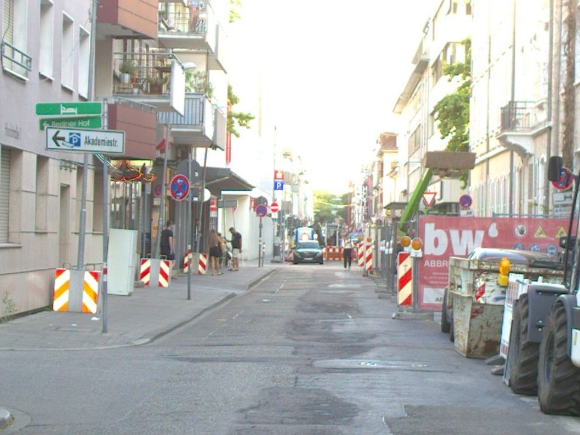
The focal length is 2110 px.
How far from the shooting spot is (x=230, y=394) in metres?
18.6

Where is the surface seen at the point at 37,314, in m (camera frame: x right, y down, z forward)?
(-3.78, 1.44, 31.43)

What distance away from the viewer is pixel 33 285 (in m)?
38.4

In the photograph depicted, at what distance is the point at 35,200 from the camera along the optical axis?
3487 cm

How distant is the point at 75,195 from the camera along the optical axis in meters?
39.1

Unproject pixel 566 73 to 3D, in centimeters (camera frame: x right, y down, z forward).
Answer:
(849, -438, 6513)

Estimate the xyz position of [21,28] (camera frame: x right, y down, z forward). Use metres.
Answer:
(-4.11, -2.87, 32.24)

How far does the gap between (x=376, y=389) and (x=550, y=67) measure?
166 feet

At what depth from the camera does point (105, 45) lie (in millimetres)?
43867

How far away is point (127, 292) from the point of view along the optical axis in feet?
126

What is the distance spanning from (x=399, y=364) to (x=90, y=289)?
16.8 metres

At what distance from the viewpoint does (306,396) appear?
1849 centimetres

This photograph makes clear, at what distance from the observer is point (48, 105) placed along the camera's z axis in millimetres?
35507

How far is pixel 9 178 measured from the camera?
1241 inches
